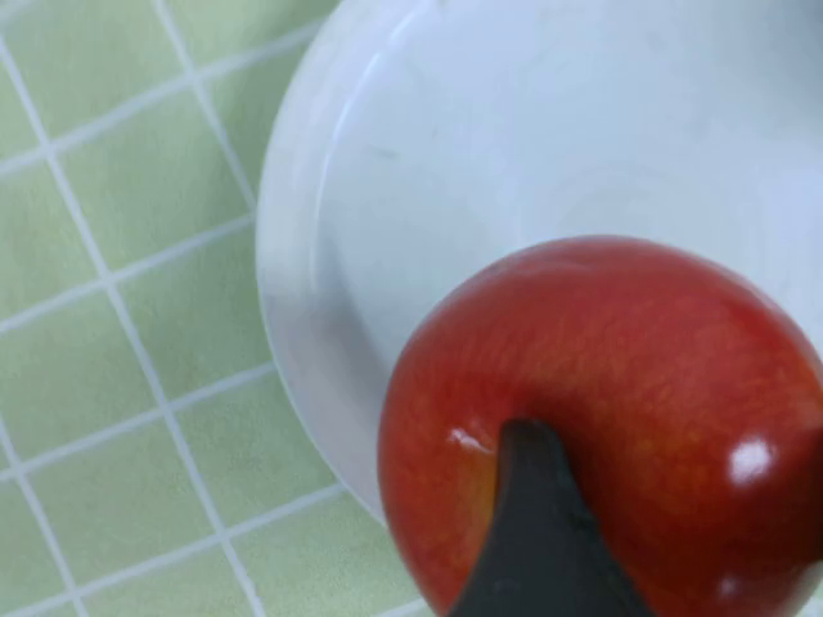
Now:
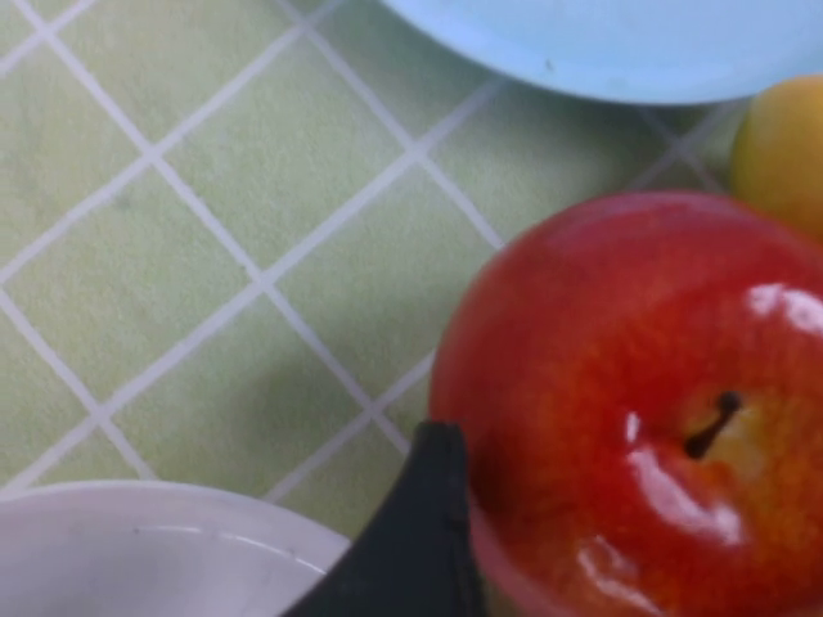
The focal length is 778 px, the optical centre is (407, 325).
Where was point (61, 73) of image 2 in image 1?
out of view
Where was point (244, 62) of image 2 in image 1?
out of view
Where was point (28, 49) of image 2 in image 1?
out of view
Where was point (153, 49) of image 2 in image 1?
out of view
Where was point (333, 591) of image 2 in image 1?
on the gripper
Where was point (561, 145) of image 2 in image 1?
out of view
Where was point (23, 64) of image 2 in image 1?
out of view
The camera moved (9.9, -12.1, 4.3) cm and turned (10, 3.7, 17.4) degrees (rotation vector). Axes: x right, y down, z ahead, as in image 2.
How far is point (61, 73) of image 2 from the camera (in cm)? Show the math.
In image 1: out of view, so can't triangulate
Depth by eye ≈ 18.4 cm
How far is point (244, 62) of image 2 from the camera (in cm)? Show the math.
In image 1: out of view, so can't triangulate
Depth by eye ≈ 18.3 cm
